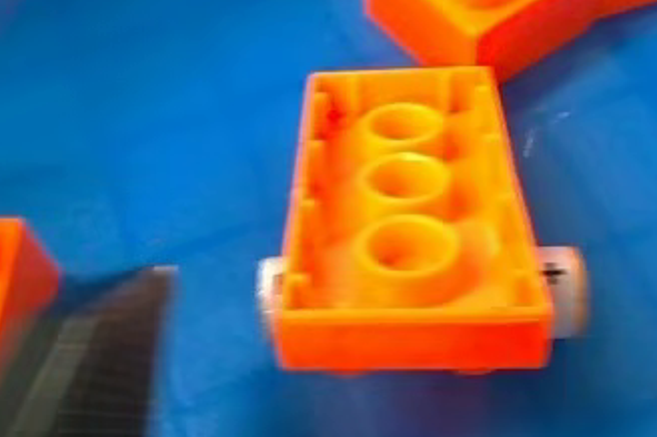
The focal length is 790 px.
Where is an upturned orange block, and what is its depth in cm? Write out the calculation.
Pixel: (411, 215)
Edges: (289, 219), (529, 219)
Span in the image = 529 - 289 = 240 px
Physical span ≈ 3.2 cm
Depth = focal length * physical span / span in the image = 790 * 3.2 / 240 = 10.5 cm
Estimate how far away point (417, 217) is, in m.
0.11
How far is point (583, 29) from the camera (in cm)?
15.5
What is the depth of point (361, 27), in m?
0.16
